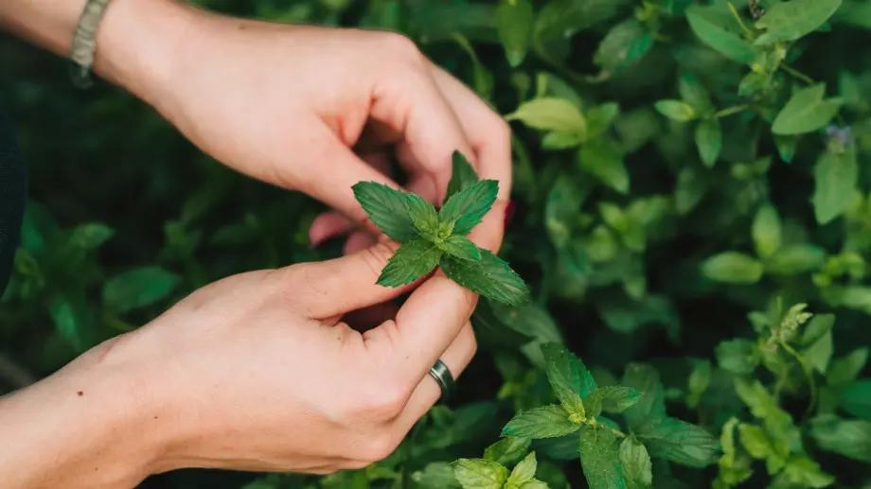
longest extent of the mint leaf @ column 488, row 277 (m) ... 0.036
